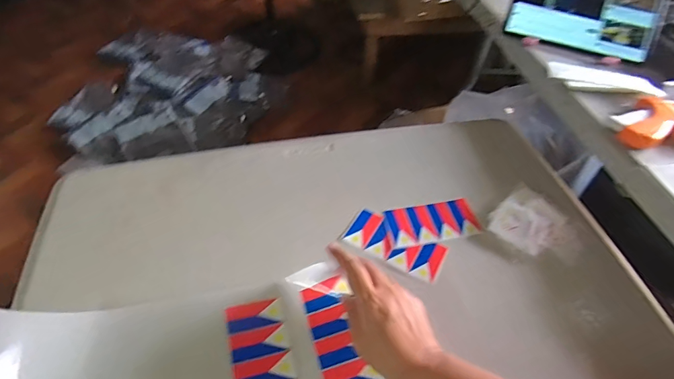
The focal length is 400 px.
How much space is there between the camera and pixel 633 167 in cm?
53.3

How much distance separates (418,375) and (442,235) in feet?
0.705

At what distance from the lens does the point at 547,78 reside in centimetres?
65.6

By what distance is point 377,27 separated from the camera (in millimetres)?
1595

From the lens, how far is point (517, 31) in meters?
0.715

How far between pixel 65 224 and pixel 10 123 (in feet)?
4.573

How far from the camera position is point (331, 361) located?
1.359ft

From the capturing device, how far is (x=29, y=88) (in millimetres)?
1575

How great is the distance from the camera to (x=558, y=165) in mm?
943

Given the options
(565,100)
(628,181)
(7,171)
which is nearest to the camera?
(628,181)

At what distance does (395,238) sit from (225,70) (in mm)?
1393

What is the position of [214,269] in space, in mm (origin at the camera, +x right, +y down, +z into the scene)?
(-150, 98, 494)

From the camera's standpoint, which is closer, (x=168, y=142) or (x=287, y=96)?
(x=168, y=142)

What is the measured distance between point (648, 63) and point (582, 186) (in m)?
0.231

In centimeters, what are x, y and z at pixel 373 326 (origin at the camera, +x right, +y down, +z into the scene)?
(3.5, 12.9, 37.8)

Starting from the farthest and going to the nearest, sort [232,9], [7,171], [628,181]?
[232,9] > [7,171] > [628,181]

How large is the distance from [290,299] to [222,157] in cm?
24.2

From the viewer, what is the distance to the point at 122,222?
51.5cm

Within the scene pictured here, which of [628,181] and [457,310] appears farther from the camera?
[628,181]

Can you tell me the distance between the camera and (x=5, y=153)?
1.466m

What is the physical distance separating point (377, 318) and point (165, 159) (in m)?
0.382

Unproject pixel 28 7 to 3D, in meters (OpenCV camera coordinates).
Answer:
(-1.681, -0.992, 2.186)

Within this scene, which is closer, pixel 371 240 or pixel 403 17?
pixel 371 240
